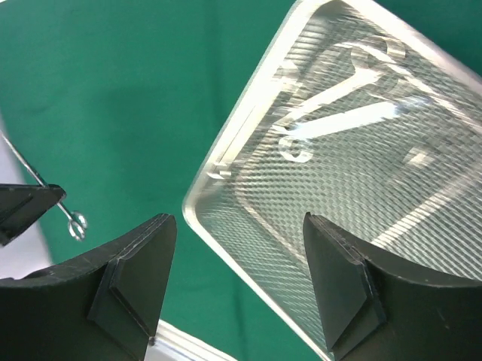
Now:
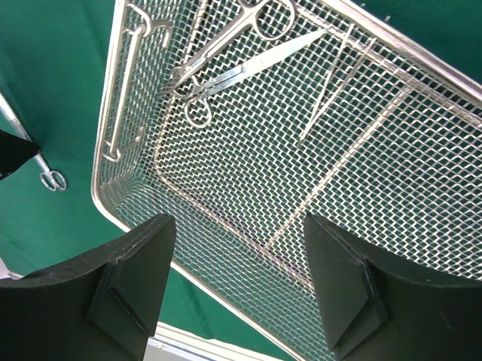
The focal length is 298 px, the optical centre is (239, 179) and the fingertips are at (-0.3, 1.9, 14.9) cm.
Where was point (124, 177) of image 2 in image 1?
[211, 195]
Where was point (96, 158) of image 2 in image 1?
[199, 174]
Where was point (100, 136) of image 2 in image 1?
[209, 157]
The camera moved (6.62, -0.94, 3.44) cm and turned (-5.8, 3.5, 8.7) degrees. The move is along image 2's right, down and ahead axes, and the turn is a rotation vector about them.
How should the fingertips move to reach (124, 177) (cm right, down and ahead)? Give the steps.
Same point in image 1: (211, 195)
Lens distortion: small
With the camera's turn undone = (211, 195) rotated by (5.8, -3.5, -8.7) degrees = (193, 170)
Parallax in x = 193 - 124 = 69 px
Pixels from centre = 193 - 239 = -46 px
Depth = (focal length · move right - pixels from centre · move ahead) / parallax = (298 · 6.62 - (-46) · 3.44) / 69 = (1972.76 - (-158.24)) / 69 = 2131 / 69 = 30.9 cm
Right of the camera = (x - centre x) · depth / focal length = (124 - 239) · 30.9 / 298 = -11.9 cm
Down from the camera = (y - centre y) · depth / focal length = (177 - 179) · 30.9 / 298 = -0.2 cm
From the fingertips = (right, down, depth) - fingertips = (-11.9, -0.2, 30.9) - (-0.3, 1.9, 14.9) = (-11.6, -2.1, 16.0) cm
Between the fingers? no
